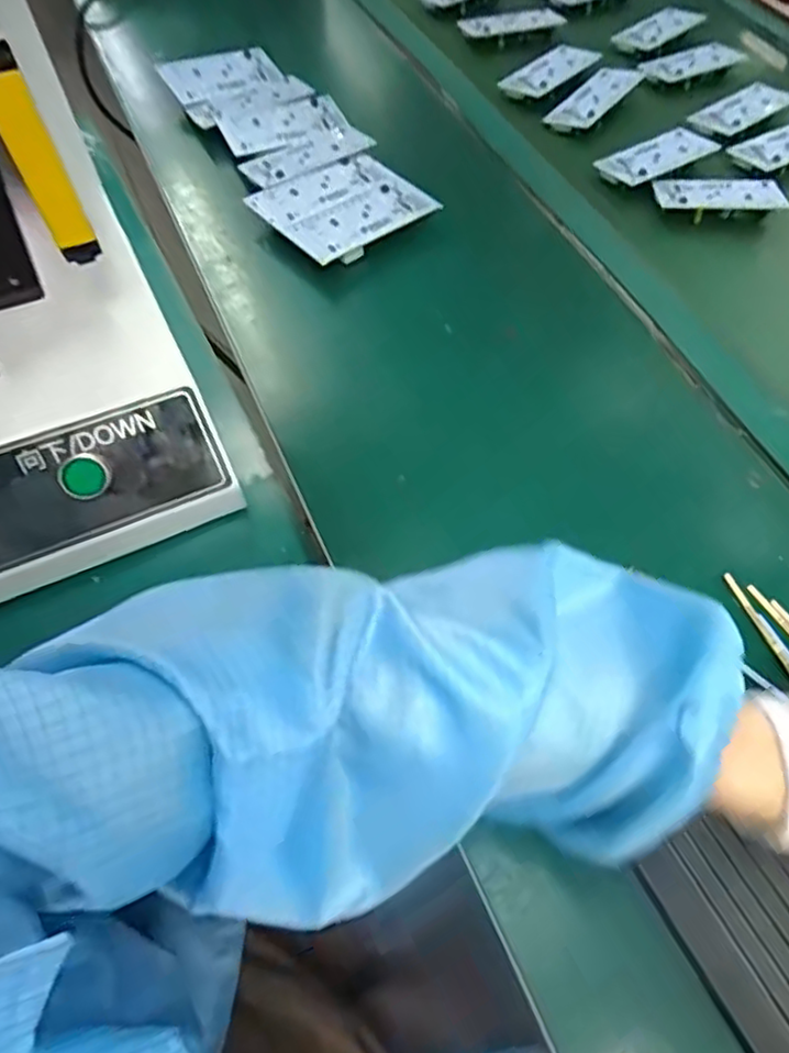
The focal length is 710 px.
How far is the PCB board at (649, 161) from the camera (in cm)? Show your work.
Edges: (603, 179), (706, 137)
Real span ≈ 10.7 cm
Span in pixels = √((706 − 603)² + (179 − 137)²) = 111 px
Depth = focal length × real span / span in pixels = 710 × 10.7 / 111 = 68.4 cm
